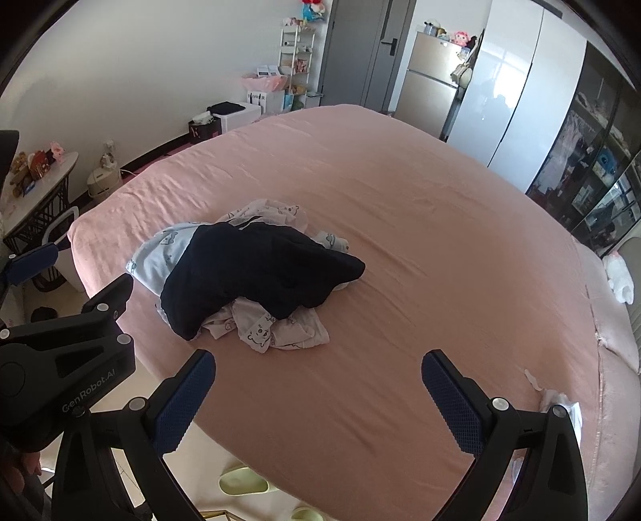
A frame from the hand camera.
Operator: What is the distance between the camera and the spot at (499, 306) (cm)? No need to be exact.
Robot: 43 centimetres
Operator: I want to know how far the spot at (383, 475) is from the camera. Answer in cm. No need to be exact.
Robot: 23 centimetres
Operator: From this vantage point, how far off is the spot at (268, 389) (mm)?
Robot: 284 millimetres
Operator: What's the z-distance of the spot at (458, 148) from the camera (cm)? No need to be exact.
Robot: 161 centimetres
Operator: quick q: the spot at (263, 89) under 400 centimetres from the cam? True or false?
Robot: true
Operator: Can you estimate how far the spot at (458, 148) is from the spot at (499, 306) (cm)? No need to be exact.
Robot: 180 centimetres
